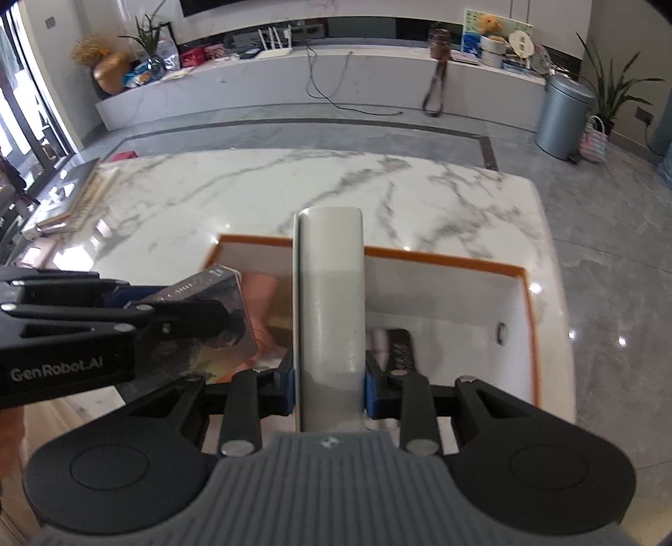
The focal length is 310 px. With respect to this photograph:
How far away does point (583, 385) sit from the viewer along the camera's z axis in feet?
2.07

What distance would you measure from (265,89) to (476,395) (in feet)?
6.38

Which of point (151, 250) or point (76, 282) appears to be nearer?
point (76, 282)

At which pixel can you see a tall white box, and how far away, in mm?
[330, 303], 119 mm

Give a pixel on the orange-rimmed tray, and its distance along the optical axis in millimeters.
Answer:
[528,311], 225 millimeters

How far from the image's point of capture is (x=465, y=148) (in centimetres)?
126.2

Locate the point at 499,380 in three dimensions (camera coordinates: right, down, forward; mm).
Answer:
(162, 94, 264)

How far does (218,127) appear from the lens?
1596 mm

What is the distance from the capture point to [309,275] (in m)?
0.12

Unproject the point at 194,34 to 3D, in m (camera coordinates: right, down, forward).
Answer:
(-0.933, -1.687, 1.484)

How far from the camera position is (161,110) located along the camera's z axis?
1.78m

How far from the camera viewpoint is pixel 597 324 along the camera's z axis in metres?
0.72

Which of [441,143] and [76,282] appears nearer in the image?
[76,282]

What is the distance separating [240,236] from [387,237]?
217mm

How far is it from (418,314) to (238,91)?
1.87 metres

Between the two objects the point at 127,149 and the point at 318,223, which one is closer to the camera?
the point at 318,223

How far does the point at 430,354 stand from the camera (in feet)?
1.08

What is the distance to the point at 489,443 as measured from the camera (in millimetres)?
54

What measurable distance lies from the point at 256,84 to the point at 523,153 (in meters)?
1.51
